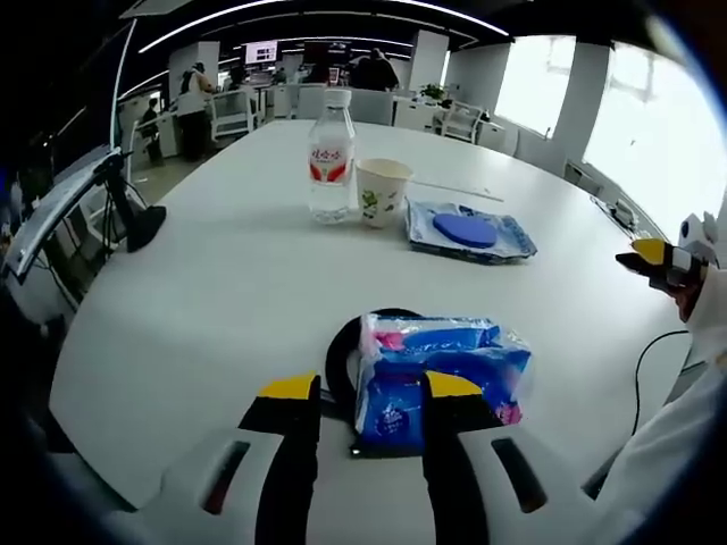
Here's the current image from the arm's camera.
Operator: Planning a pinch grasp on the white paper cup: how wide is it, in centimetres?
Robot: 5.7
Operator: The red-and-white label at <332, 164> from the crinkly blue-and-white plastic packet at <473, 349>, distance, in centimetres?
Robot: 23.6
